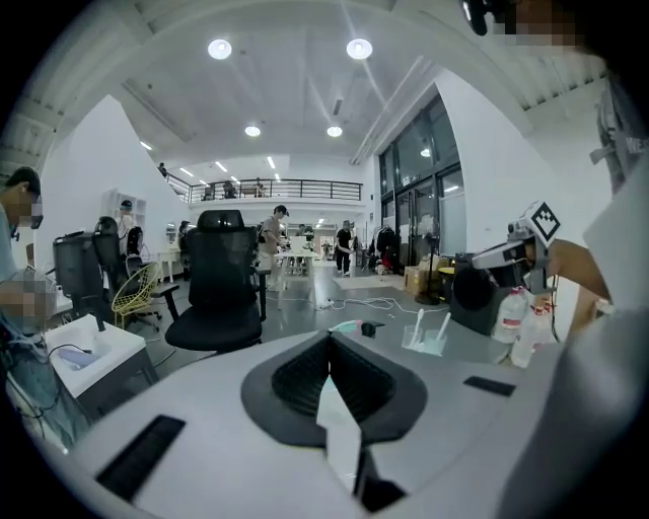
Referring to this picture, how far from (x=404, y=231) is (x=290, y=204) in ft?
13.66

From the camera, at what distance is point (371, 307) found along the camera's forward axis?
2096mm

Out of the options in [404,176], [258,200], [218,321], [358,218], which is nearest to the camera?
[218,321]

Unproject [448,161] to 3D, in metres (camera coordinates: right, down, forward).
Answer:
(2.491, -1.967, 2.296)

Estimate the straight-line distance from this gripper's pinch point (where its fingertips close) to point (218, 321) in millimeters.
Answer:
883

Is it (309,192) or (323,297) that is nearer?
(323,297)

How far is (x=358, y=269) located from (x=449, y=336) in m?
4.06

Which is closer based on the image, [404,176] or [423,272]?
[423,272]

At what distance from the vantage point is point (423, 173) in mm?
3047

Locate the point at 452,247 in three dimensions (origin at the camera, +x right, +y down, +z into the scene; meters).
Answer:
(2.534, -0.208, 2.543)

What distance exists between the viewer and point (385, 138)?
4027mm

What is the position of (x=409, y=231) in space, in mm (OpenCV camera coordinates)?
(2222, -713, 3764)

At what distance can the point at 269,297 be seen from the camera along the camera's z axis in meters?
2.43

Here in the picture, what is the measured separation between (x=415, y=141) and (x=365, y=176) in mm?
2581

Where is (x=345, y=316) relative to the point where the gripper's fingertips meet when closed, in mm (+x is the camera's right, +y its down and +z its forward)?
(232, 680, 1719)

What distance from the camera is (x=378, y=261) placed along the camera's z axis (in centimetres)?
462.8

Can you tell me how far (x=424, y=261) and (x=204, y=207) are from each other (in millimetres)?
7379

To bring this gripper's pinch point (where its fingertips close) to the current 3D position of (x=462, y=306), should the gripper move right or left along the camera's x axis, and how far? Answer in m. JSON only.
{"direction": "right", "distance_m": 1.585}

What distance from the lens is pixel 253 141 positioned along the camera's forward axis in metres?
4.88

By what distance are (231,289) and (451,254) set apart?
3.58m

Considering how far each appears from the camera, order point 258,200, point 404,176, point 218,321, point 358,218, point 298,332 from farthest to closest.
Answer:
point 358,218 → point 258,200 → point 404,176 → point 298,332 → point 218,321

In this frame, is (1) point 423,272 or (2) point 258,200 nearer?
(1) point 423,272

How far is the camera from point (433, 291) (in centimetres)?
230.4

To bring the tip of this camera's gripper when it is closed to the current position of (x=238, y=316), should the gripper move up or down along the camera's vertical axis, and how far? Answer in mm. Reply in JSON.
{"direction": "down", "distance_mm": 284}

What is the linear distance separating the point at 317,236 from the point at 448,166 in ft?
17.80

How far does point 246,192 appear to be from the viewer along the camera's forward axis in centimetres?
575.6

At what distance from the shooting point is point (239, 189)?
18.220ft
